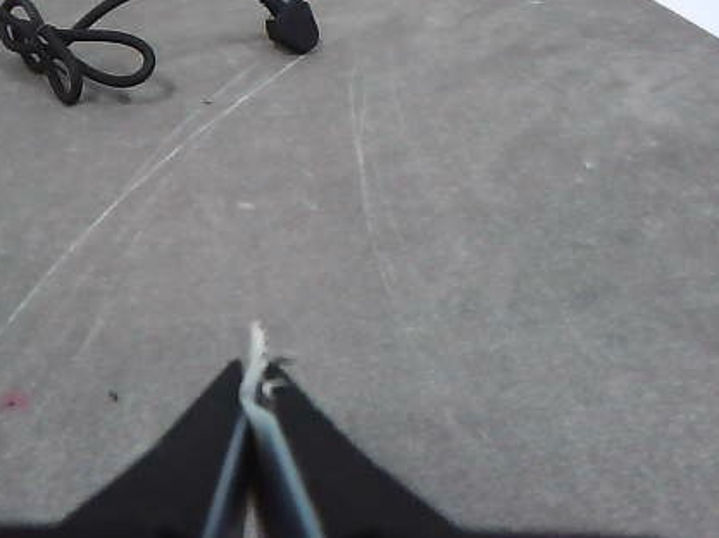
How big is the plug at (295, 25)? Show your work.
Physical span ~ 3.5 cm
Edges: (278, 10), (315, 44)
Span in pixels = sqrt((315 - 278)**2 + (44 - 10)**2) = 50 px
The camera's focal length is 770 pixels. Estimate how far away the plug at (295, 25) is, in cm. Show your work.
Depth = focal length * physical span / span in pixels = 770 * 3.5 / 50 = 53.9 cm
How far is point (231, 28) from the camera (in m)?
0.599
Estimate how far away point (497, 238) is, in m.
0.363
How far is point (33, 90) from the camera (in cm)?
51.1
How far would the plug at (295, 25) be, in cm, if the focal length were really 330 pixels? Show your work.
Depth = focal length * physical span / span in pixels = 330 * 3.5 / 50 = 23.1 cm
